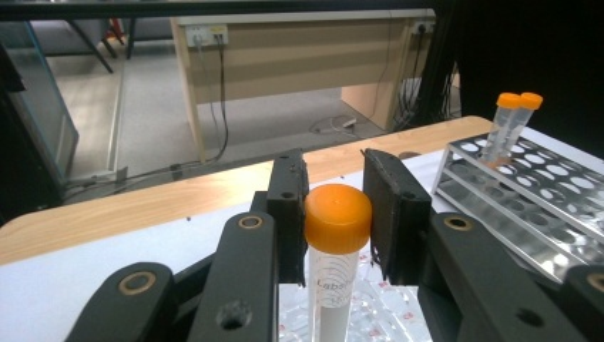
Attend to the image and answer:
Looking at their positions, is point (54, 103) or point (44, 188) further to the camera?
point (54, 103)

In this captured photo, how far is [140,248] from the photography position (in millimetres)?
305

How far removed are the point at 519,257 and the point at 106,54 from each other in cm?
406.7

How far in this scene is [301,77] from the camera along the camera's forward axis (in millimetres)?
1581

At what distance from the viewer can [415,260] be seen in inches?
2.96

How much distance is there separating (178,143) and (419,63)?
58.62 inches

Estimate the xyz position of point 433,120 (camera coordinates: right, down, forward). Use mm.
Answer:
(661, -252, 1542)

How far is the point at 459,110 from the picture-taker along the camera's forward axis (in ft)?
5.226

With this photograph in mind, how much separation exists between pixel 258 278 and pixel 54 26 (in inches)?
132.69

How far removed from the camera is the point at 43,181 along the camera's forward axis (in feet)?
3.741

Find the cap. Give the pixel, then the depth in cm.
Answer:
[339, 217], 8.8 cm

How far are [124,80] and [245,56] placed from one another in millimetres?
1867

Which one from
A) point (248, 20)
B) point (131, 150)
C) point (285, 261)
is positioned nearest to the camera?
point (285, 261)

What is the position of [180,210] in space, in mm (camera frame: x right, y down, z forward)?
(-150, 49, 382)

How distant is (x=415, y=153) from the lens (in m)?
0.510

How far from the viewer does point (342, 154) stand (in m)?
0.503

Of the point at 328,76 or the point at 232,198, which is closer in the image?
the point at 232,198

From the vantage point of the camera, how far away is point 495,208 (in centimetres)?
32.8
